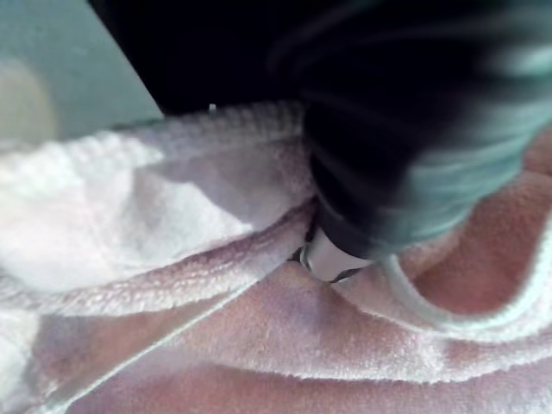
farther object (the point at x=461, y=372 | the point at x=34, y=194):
The point at x=461, y=372
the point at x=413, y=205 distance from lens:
6.3 cm
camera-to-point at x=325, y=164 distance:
6.9 cm
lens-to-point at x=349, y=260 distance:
7.4 cm
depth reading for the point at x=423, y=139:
5.2 cm
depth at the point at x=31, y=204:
6.5 cm
